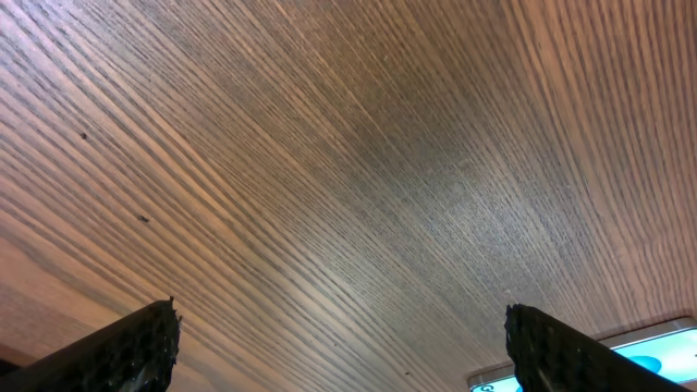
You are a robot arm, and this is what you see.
Q1. Find the offset of the phone from the fingertip point, expressed in the gripper frame. In meters, please. Reply in plain English.
A1. The move is 0.197 meters right, 0.110 meters down and 0.087 meters forward.

